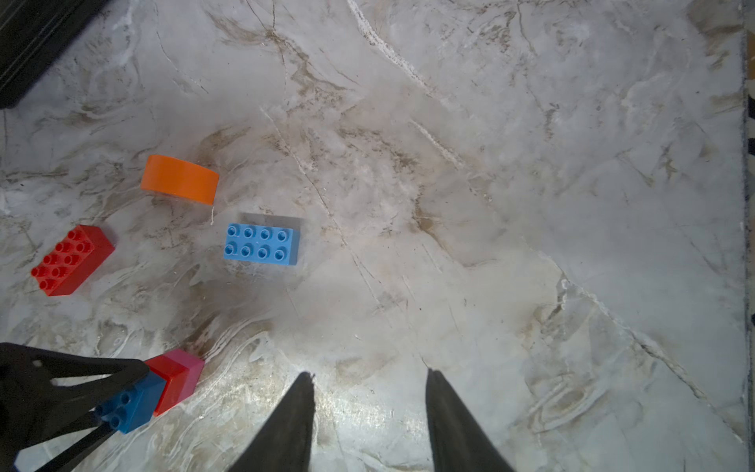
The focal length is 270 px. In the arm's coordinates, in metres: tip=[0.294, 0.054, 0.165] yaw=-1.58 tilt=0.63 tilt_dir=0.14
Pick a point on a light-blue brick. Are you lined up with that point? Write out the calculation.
Light-blue brick: at (262, 244)
Where the gripper would land if it went straight down: (390, 321)
Offset right in the picture ≈ -0.117 m
Offset up in the picture ≈ 0.063 m
Picture right, in the arm's axes = (cos(yaw), sin(yaw)) = (cos(-1.58), sin(-1.58)) = (-0.009, -1.000)
Picture up, in the arm's axes = (-sin(yaw), cos(yaw)) = (1.000, -0.009)
Move = offset right × picture right + offset up × picture up = -0.117 × (-0.009, -1.000) + 0.063 × (1.000, -0.009) = (0.064, 0.116) m
Goal = tip + move = (0.294, 0.054) + (0.064, 0.116) = (0.358, 0.170) m
Length of the move = √(0.064² + 0.116²) = 0.132 m
Lined up (within 0.02 m)? 0.132 ≥ 0.02, so no
